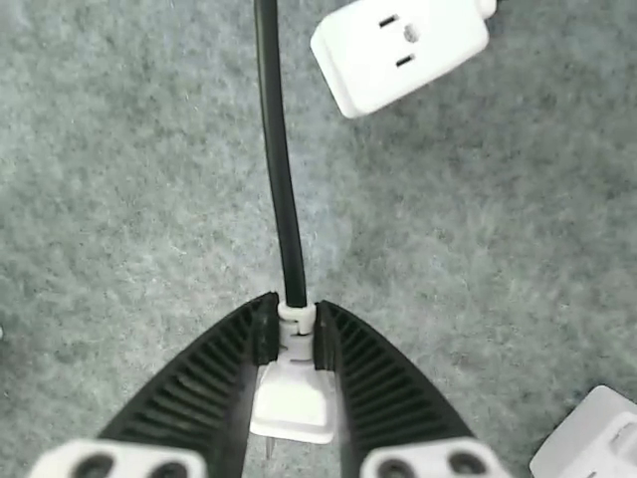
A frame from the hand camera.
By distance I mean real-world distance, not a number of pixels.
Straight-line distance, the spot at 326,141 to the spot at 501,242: 3.1 inches.
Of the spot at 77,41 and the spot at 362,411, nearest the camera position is the spot at 362,411.
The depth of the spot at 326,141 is 6.7 inches.
